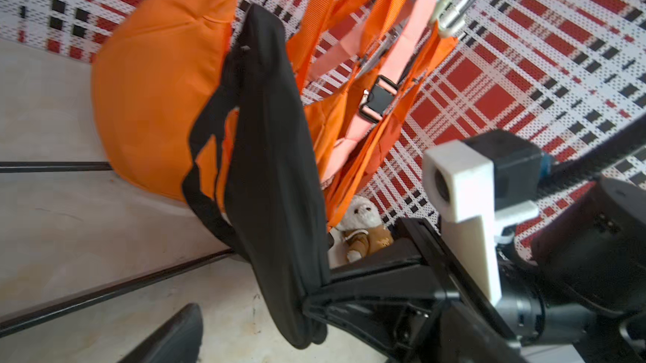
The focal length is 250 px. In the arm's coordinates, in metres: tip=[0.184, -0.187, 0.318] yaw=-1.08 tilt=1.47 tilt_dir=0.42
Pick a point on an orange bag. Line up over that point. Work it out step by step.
Orange bag: pixel (160, 100)
Spot straight below the gripper: below the image
Offset right in the image ≈ -0.127 m
Offset up in the image ≈ 0.166 m
Image right, in the arm's axes = (cos(yaw), sin(yaw)) = (cos(-1.08), sin(-1.08)) = (0.471, -0.882)
Image up, in the arm's axes = (-sin(yaw), cos(yaw)) = (0.882, 0.471)
Move = offset right × image right + offset up × image up = -0.127 × (0.471, -0.882) + 0.166 × (0.882, 0.471) = (0.087, 0.190) m
Goal = tip + move = (0.184, -0.187) + (0.087, 0.190) = (0.271, 0.003) m
Distance to move = √(0.087² + 0.190²) = 0.209 m
Lined up already (within 0.02 m)? 0.209 ≥ 0.02, so no
